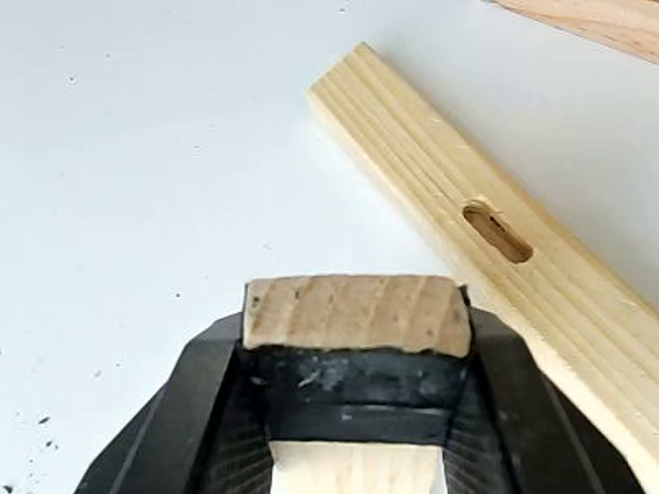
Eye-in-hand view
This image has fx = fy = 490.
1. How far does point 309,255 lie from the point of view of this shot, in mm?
About 200mm.
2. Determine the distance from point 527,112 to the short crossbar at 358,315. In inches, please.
About 7.0in.
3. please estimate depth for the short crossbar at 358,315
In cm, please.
About 7.6cm.
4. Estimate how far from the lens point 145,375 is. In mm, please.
About 186mm.
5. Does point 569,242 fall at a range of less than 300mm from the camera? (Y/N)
Y.
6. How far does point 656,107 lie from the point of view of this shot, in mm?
About 208mm.
